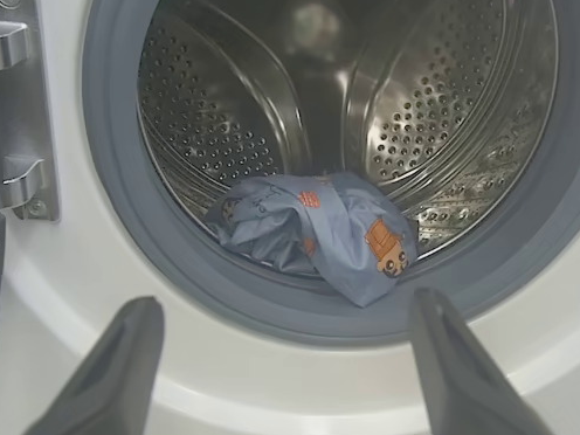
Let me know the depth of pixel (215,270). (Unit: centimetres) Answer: 36.5
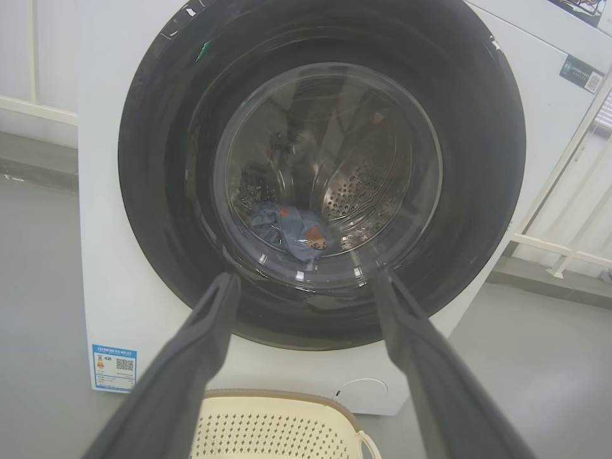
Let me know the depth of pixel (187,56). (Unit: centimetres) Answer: 27.8
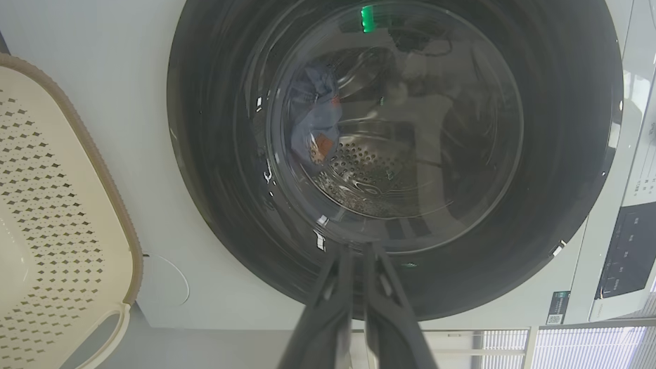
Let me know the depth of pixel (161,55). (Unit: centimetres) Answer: 37.2
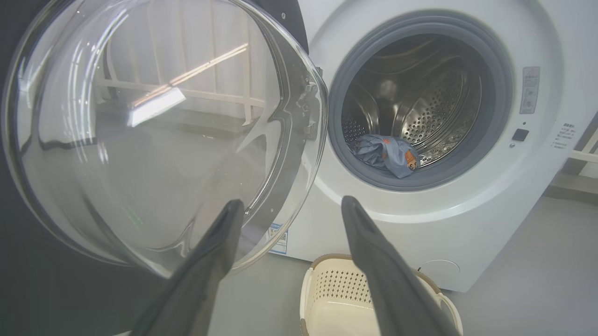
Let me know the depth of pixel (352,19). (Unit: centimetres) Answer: 35.8
